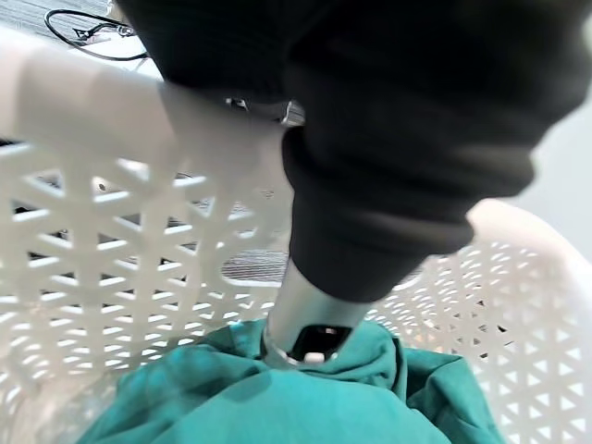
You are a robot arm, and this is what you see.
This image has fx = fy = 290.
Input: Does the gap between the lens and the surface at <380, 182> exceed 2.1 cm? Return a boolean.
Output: True
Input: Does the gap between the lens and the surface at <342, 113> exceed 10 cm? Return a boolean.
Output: False
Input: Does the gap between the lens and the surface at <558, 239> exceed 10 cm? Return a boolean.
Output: True
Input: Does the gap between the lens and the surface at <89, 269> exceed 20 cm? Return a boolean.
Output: False
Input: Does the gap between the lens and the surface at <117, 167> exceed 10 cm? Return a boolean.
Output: False
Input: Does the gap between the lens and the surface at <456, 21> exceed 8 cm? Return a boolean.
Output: False
